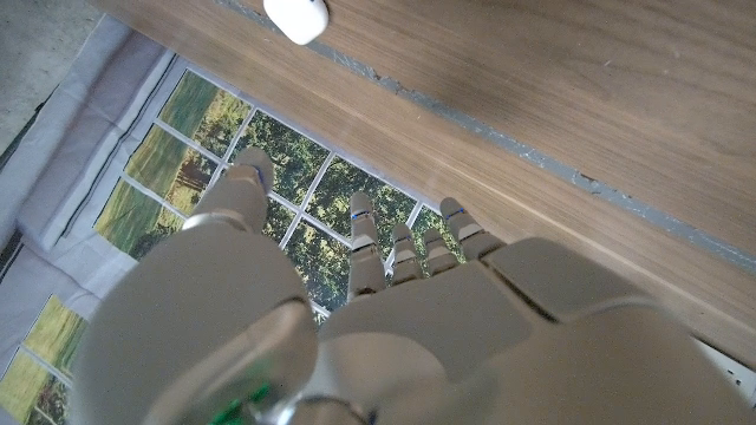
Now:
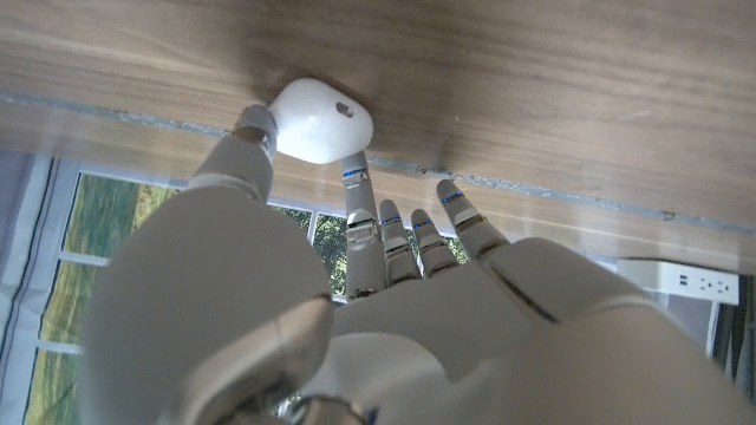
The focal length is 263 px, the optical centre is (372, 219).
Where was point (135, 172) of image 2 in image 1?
[219, 79]
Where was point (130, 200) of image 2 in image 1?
[209, 97]
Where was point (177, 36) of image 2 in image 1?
out of view
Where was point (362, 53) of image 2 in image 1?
out of view
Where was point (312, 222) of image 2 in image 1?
[328, 159]
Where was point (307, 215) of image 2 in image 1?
[326, 152]
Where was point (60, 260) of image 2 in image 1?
[154, 123]
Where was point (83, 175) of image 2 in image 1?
[187, 70]
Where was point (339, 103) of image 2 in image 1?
out of view
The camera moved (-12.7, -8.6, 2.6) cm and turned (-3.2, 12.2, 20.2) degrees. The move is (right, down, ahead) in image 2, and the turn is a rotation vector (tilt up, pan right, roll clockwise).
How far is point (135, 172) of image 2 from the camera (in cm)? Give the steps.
Same point in image 1: (219, 79)
Lens distortion: small, but non-square pixels can throw off triangulation
Estimated depth ≈ 44.5 cm
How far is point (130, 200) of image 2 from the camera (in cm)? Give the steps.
Same point in image 1: (209, 97)
Lens distortion: small, but non-square pixels can throw off triangulation
Estimated depth ≈ 44.3 cm
